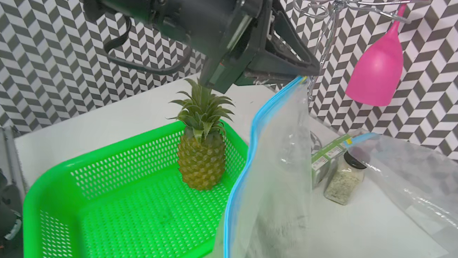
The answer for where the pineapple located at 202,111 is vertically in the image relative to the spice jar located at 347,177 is up.
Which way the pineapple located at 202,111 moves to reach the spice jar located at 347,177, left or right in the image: right.
